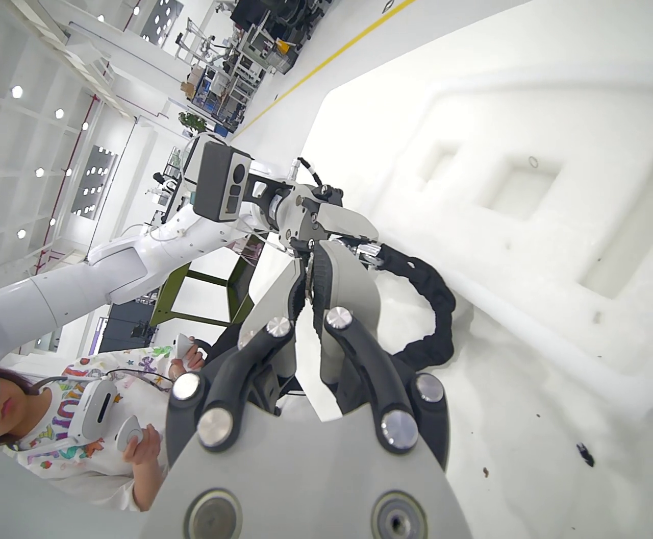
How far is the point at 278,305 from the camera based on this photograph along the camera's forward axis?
100 mm

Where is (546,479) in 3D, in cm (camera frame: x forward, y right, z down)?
(15.4, 16.9, 15.6)

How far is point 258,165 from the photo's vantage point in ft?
1.203

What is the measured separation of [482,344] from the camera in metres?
0.215

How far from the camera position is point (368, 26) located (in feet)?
6.850

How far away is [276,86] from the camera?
4130mm

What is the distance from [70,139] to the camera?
5115mm

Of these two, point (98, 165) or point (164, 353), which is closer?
point (164, 353)

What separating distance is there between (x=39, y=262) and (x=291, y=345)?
8.101 m

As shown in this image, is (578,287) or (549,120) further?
(549,120)

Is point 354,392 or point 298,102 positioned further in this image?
point 298,102

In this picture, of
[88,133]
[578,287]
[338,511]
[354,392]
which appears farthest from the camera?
[88,133]

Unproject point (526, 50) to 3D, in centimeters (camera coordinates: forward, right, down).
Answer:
(23.5, 23.3, -23.2)

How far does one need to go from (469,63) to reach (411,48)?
66.01 inches

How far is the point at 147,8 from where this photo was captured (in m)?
4.373

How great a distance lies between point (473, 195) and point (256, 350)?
9.43 inches

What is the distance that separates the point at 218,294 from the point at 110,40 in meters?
5.334

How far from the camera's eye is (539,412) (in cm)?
16.9

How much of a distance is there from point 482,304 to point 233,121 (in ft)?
20.576

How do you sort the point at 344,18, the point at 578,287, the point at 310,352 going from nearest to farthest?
the point at 578,287 < the point at 310,352 < the point at 344,18

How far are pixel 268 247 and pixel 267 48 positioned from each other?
4789 mm

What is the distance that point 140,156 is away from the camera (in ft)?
18.832

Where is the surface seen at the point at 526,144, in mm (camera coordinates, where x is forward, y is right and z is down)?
(193, 181, -100)
